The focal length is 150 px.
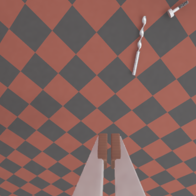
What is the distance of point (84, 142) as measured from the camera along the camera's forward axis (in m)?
0.234

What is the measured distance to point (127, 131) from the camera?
0.214 metres

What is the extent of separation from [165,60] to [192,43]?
0.095 feet

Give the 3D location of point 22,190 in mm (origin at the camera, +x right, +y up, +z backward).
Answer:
(-157, -194, -323)

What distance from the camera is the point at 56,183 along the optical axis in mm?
298

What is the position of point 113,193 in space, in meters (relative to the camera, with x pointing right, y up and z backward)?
(0.031, -0.187, -0.293)

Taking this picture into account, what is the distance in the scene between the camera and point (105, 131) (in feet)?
0.718

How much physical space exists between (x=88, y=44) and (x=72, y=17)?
29 millimetres

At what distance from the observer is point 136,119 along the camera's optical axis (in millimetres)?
203

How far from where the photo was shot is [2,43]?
0.576 feet

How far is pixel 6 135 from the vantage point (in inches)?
9.70

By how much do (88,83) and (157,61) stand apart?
0.273 ft

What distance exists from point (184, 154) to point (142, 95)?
12.6 centimetres

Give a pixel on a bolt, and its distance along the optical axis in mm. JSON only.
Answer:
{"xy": [176, 8], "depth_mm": 134}

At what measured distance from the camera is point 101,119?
0.688ft
